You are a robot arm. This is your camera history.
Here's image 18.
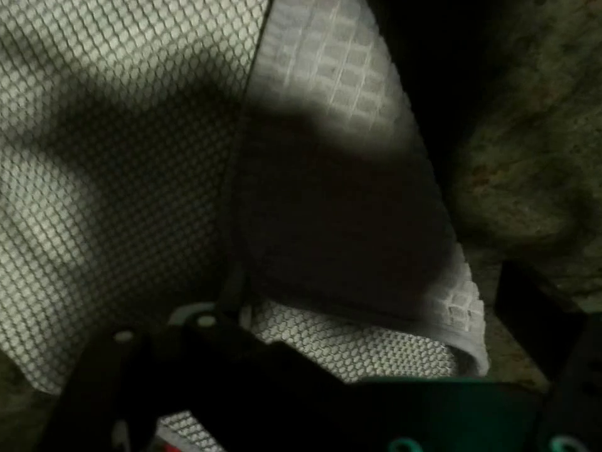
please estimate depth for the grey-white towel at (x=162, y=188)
11.3 in
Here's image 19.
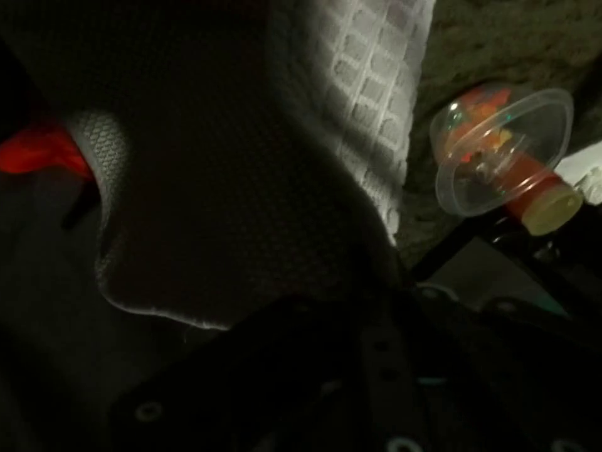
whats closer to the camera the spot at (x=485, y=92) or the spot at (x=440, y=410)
the spot at (x=440, y=410)
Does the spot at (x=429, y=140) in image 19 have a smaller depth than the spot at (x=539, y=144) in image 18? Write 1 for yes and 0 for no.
0
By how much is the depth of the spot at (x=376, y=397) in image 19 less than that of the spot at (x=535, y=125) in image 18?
9.0 in
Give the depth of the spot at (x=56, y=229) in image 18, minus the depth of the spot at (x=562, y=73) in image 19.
-12.0 in
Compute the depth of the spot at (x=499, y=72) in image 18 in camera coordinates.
11.5 in
